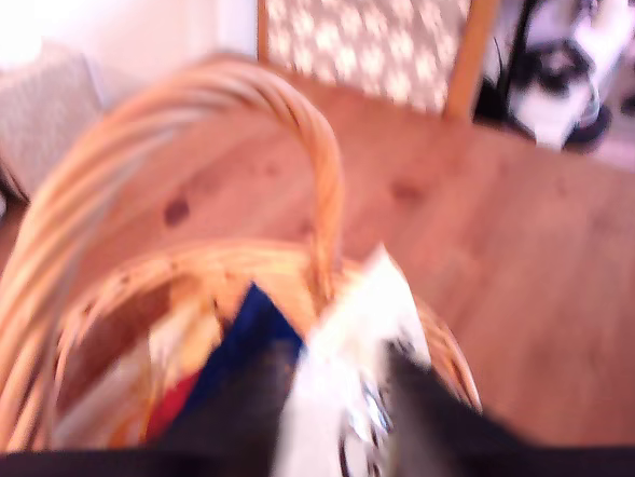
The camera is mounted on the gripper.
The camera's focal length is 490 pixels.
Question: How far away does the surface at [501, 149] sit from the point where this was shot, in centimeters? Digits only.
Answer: 51.5

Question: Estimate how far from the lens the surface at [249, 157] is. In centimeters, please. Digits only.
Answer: 52.1

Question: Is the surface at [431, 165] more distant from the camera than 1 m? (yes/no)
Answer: No.

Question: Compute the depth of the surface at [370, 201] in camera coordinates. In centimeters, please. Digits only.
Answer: 46.7

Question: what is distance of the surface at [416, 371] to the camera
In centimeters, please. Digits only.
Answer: 10.9

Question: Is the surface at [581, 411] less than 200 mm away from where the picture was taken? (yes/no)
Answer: No.

